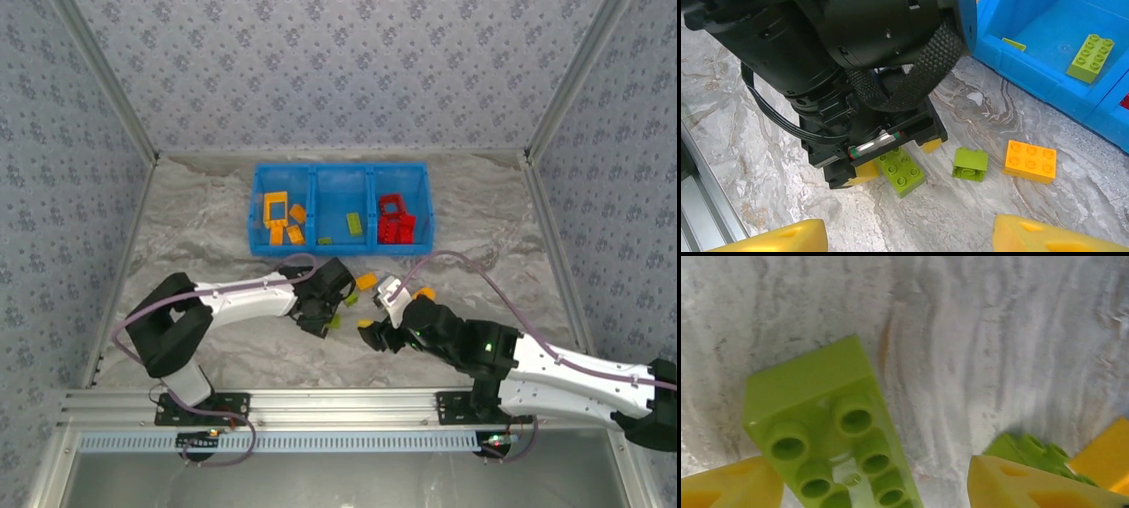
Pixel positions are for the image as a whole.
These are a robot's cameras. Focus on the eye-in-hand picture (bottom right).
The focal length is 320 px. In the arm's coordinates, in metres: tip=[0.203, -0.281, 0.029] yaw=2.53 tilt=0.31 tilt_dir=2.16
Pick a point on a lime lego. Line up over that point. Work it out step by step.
Lime lego: pixel (822, 426)
Going straight down, the gripper lands at: (875, 473)
Gap right in the image ≈ -0.014 m
Gap up in the image ≈ 0.027 m
Image right, in the arm's axes = (cos(yaw), sin(yaw)) = (cos(2.53), sin(2.53)) = (-0.819, 0.574)
Image up, in the arm's axes = (-sin(yaw), cos(yaw)) = (-0.574, -0.819)
Move = gap right · image right + gap up · image up = -0.014 · (-0.819, 0.574) + 0.027 · (-0.574, -0.819) = (-0.004, -0.030) m
Goal = tip + move = (0.203, -0.281) + (-0.004, -0.030) = (0.199, -0.311) m
Length of the move = √((-0.004)² + (-0.030)²) = 0.030 m
Lined up already (within 0.02 m)? 0.030 ≥ 0.02, so no
